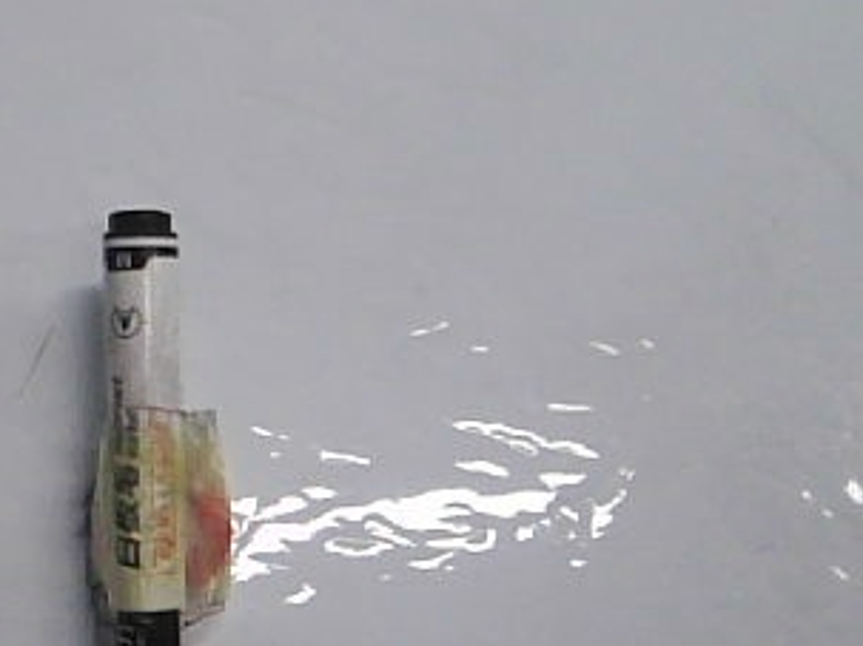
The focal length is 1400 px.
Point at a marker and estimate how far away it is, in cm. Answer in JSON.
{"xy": [146, 482], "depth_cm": 27.8}
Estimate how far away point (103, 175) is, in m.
0.301
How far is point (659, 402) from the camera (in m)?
0.317
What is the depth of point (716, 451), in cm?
31.9
